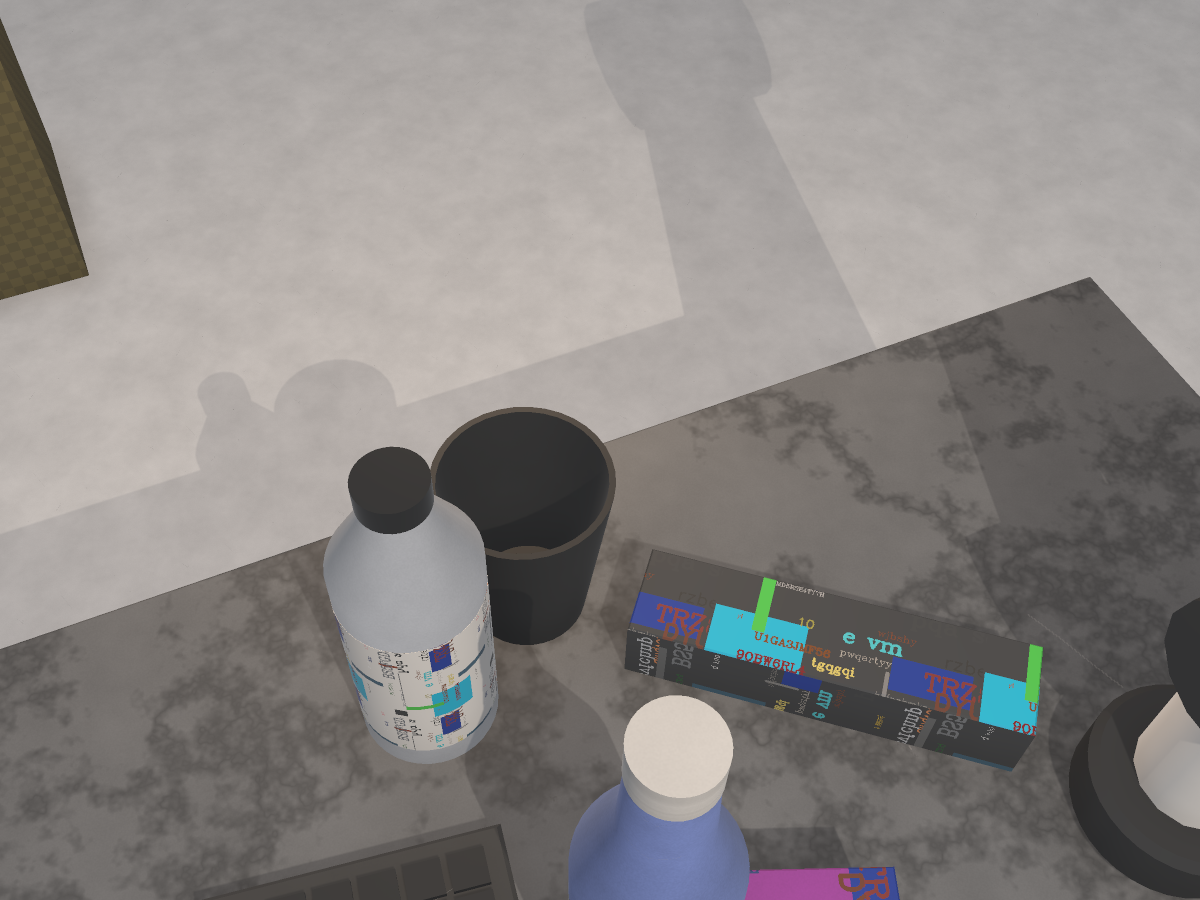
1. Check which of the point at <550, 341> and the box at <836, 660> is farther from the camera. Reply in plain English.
Comparing how far the point at <550, 341> and the box at <836, 660> are from the camera, the farther is the point at <550, 341>.
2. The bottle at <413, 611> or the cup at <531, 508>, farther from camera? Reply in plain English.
Out of the bottle at <413, 611> and the cup at <531, 508>, the one further from the camera is the cup.
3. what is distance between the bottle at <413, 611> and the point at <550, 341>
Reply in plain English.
Taking depth into account, the bottle at <413, 611> and the point at <550, 341> are 108.6 cm apart.
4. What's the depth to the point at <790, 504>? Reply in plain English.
From the look of it, the point at <790, 504> is 68.5 cm from the camera.
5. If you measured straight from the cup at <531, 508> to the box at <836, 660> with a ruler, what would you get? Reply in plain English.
The segment joining the cup at <531, 508> and the box at <836, 660> has a length of 16.5 cm.
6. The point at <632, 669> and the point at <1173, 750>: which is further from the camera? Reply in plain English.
Comparing the point at <632, 669> with the point at <1173, 750>, the object at greater depth is the point at <632, 669>.
